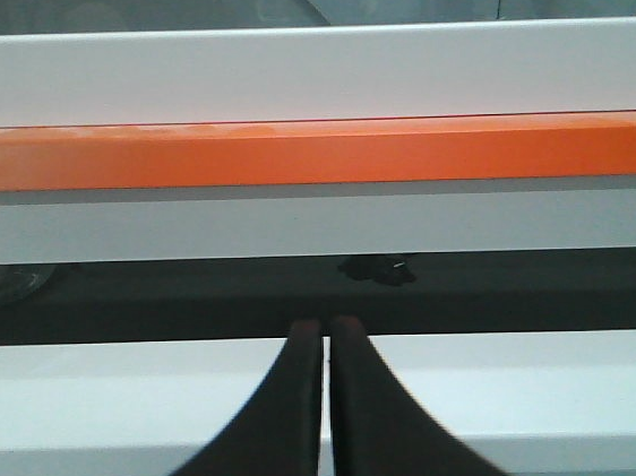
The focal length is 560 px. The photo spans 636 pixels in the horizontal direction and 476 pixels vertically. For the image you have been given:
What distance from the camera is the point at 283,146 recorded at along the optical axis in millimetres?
218

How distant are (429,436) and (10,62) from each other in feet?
0.74

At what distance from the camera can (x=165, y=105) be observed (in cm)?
23.4

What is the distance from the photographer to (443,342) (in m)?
0.27

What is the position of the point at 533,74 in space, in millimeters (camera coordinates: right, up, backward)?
(86, 65, -221)

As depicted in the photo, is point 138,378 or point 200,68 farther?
point 138,378

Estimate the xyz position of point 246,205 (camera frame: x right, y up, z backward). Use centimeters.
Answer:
(-3.0, 1.4, -23.3)

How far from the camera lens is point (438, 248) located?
244 mm

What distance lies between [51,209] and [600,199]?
0.23 m

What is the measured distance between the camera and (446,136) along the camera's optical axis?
21.4 centimetres

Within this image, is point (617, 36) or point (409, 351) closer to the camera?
point (617, 36)

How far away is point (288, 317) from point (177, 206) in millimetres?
110

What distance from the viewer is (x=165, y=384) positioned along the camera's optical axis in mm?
249

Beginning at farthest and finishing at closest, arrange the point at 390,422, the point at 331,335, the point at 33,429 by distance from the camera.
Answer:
the point at 33,429 > the point at 331,335 > the point at 390,422

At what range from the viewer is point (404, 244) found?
243mm

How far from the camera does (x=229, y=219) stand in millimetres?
237

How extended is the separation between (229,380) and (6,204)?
0.12 meters

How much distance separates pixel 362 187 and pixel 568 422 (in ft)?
0.41

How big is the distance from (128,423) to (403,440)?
18.9cm

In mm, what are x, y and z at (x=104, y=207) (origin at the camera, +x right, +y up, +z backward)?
(-89, 13, -234)

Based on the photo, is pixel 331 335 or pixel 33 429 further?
pixel 33 429

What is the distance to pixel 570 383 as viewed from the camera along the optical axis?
0.24m

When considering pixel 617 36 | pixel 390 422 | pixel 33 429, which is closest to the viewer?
pixel 390 422
